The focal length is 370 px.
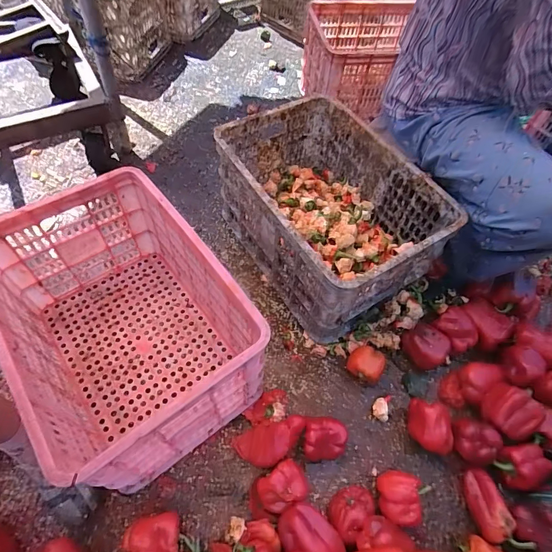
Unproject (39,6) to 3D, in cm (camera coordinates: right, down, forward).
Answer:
(-74.4, -84.6, 115.5)

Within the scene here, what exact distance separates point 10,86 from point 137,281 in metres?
1.064

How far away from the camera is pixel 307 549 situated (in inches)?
24.08

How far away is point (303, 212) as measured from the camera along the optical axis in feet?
2.995

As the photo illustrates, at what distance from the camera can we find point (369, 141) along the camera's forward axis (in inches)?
36.22

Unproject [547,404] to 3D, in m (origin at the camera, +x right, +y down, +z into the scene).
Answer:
(0.574, 0.272, 0.778)

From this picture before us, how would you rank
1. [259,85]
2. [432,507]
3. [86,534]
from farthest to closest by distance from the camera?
1. [259,85]
2. [432,507]
3. [86,534]

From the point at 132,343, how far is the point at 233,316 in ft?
1.007

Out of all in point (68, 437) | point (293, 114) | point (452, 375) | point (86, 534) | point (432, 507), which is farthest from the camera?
point (293, 114)

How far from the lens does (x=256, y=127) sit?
3.019 ft

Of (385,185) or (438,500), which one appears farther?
(385,185)

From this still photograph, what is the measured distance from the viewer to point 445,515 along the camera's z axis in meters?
0.725

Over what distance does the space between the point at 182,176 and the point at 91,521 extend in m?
0.922

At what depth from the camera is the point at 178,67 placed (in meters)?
1.524

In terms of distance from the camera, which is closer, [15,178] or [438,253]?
[438,253]

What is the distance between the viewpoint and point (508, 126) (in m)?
0.737

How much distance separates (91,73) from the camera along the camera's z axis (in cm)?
115.8

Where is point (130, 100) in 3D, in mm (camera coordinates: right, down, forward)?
(-534, -641, 1346)

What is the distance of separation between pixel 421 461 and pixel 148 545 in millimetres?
542

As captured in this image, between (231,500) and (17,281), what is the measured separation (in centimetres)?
64.1

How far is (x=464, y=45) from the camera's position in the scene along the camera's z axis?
0.723 m

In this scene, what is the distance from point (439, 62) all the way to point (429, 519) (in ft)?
3.023
